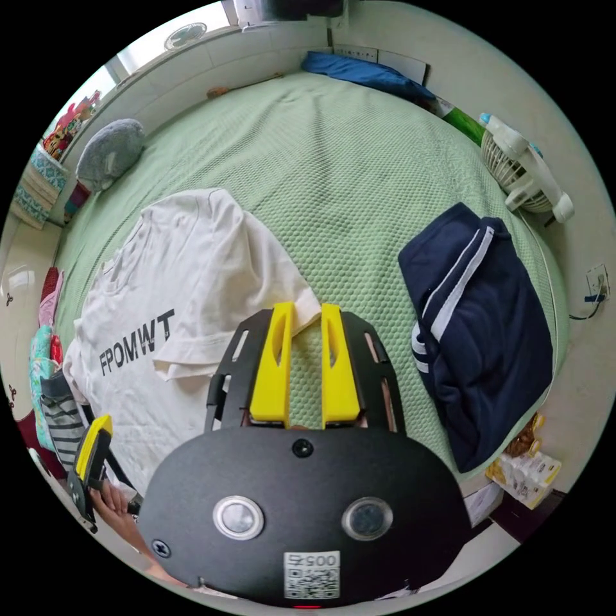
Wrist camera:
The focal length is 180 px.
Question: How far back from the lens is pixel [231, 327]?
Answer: The depth is 0.178 meters.

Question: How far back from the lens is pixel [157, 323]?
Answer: The depth is 0.209 meters.

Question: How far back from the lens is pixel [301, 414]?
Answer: The depth is 0.172 meters.

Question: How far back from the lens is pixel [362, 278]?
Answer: The depth is 0.195 meters.

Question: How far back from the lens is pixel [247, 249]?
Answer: The depth is 0.186 meters.

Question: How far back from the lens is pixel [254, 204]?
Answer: The depth is 0.223 meters.

